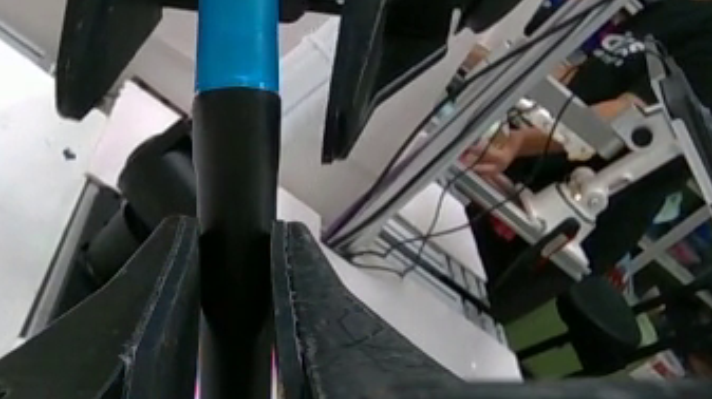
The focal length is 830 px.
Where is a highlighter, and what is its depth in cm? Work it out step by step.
Location: (239, 28)
Edge pixels: (199, 216), (275, 216)
Apparent size = 275 - 199 = 76 px
Actual size ≈ 1.3 cm
Distance = focal length * actual size / apparent size = 830 * 1.3 / 76 = 14.2 cm
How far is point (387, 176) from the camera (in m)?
0.909
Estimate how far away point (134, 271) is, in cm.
11.3
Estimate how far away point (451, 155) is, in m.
0.872
